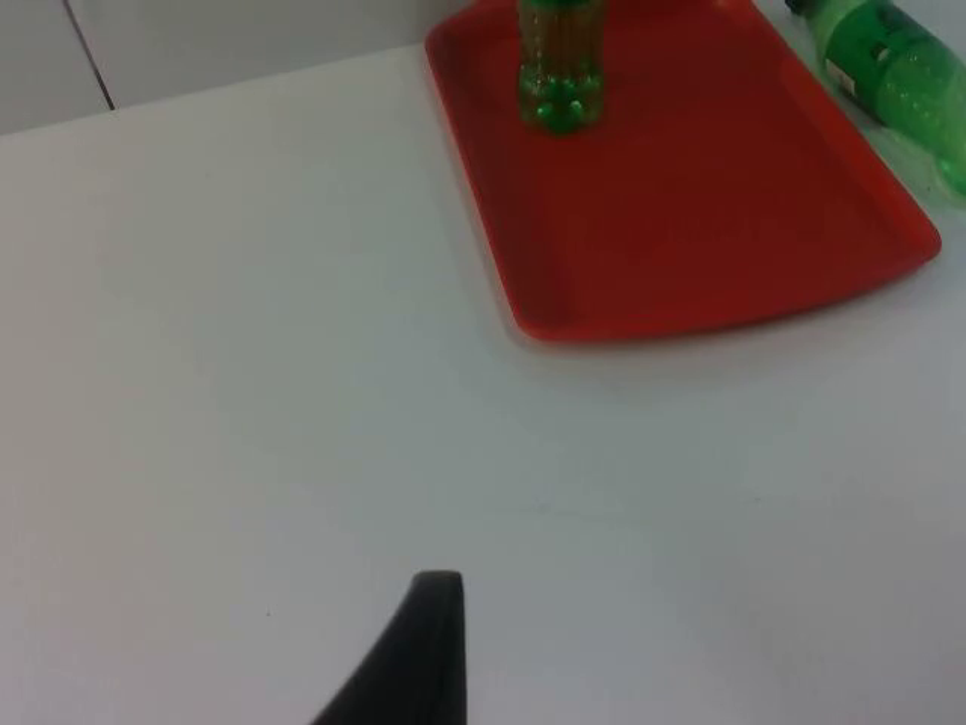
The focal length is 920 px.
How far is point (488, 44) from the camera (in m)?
0.73
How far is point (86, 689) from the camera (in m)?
0.42
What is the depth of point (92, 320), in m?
0.56
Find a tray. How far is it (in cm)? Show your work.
Pixel: (679, 198)
Edge pixels: (474, 200), (834, 103)
Size in the image = √((834 - 474)² + (200 - 103)²) = 373 px
Physical size ≈ 25.9 cm
Depth = focal length · physical size / size in the image = 920 · 25.9 / 373 = 63.9 cm
